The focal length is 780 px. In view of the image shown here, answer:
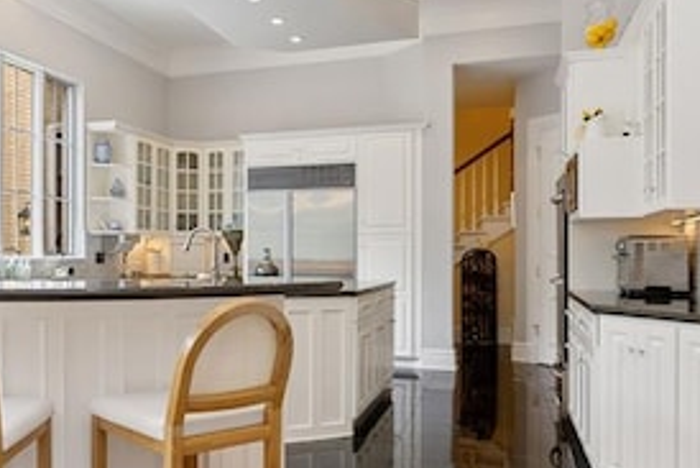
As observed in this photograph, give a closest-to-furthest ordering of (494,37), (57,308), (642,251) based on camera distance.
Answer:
(57,308) → (642,251) → (494,37)

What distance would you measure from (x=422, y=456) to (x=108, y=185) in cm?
460

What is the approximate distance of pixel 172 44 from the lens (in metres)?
8.77

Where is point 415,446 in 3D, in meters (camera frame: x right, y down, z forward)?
(0.34, 1.23, 4.64)

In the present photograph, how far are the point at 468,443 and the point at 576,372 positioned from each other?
2.52 feet

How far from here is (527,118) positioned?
8.72m

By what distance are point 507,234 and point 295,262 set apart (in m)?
2.73

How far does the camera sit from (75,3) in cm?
691

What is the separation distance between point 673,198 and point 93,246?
5312 mm

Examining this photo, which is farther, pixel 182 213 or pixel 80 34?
pixel 182 213

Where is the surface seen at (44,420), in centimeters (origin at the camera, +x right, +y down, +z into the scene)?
(-93, 57, 224)

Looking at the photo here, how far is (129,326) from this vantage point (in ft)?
8.19

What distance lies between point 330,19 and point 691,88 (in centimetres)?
284

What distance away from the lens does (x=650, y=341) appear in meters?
3.59

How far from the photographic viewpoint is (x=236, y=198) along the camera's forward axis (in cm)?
889

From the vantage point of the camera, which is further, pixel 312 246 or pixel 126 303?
pixel 312 246

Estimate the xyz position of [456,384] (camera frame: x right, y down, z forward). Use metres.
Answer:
(0.83, 1.27, 6.83)

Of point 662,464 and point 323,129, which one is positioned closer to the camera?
point 662,464

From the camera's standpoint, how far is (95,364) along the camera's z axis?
2.44m

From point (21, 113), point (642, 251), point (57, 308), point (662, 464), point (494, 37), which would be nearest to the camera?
point (57, 308)

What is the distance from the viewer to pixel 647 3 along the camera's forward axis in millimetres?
4527

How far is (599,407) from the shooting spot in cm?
399

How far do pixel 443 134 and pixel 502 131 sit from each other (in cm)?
403
